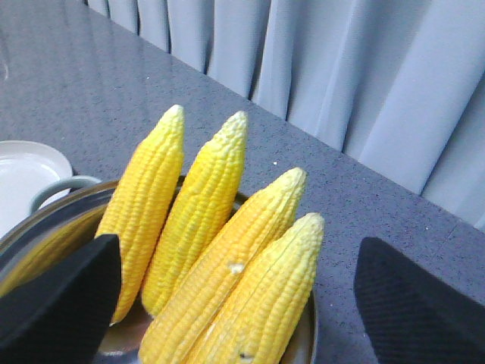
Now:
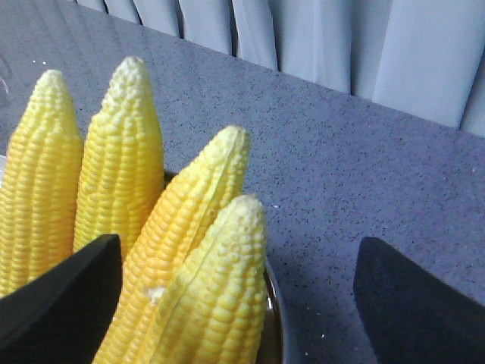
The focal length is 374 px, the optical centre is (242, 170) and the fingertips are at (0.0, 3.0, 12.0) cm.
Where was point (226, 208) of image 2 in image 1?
[303, 218]
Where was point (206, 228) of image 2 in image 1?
[275, 230]
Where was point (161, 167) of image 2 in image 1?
[237, 186]
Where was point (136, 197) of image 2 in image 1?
[222, 203]
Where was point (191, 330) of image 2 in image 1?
[277, 285]
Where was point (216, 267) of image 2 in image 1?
[295, 251]
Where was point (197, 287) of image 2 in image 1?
[282, 261]
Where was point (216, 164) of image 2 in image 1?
[286, 190]
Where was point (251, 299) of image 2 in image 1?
[310, 274]
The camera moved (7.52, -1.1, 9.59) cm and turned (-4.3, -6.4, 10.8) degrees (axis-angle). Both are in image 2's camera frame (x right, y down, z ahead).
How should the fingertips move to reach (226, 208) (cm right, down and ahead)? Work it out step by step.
Match in image 1: (303, 218)
Lens distortion: small
Without the rotation = (303, 218) rotated by (4.3, 6.4, -10.8) degrees = (352, 174)
Parallax in x = 352 - 226 = 126 px
Pixels from centre = 352 - 242 = 110 px
Depth = (focal length * move right - pixels from centre * move ahead) / parallax = (374 * 7.52 - 110 * 9.59) / 126 = (2812.48 - 1054.9) / 126 = 1757.58 / 126 = 13.9 cm
Right of the camera = (x - centre x) * depth / focal length = (226 - 242) * 13.9 / 374 = -0.6 cm
Down from the camera = (y - centre y) * depth / focal length = (208 - 170) * 13.9 / 374 = 1.4 cm
From the fingertips = (right, down, depth) - fingertips = (-0.6, 1.4, 13.9) - (0.0, 3.0, 12.0) = (-0.6, -1.6, 1.9) cm
Is that point where the fingertips would close? no
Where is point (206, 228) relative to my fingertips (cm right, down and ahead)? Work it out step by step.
Match in image 1: (275, 230)
Lens distortion: small
Without the rotation = (275, 230) rotated by (4.3, 6.4, -10.8) degrees = (325, 191)
Parallax in x = 325 - 206 = 119 px
Pixels from centre = 325 - 242 = 83 px
Depth = (focal length * move right - pixels from centre * move ahead) / parallax = (374 * 7.52 - 83 * 9.59) / 119 = (2812.48 - 795.97) / 119 = 2016.51 / 119 = 16.9 cm
Right of the camera = (x - centre x) * depth / focal length = (206 - 242) * 16.9 / 374 = -1.6 cm
Down from the camera = (y - centre y) * depth / focal length = (228 - 170) * 16.9 / 374 = 2.6 cm
From the fingertips = (right, down, depth) - fingertips = (-1.6, 2.6, 16.9) - (0.0, 3.0, 12.0) = (-1.6, -0.4, 4.9) cm
Is that point where the fingertips would close? no
